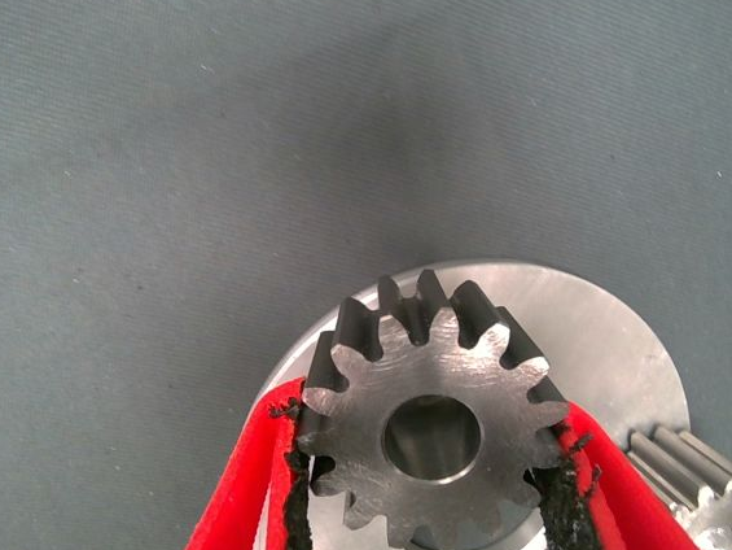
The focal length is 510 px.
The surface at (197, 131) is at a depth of 117 mm.
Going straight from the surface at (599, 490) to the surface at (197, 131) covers 107 mm.
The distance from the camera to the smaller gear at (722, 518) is 123 mm.
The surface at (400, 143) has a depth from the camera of 125 mm.
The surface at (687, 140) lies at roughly 137 mm from the camera.
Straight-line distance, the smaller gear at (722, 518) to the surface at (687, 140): 98 mm.
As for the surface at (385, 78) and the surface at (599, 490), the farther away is the surface at (385, 78).
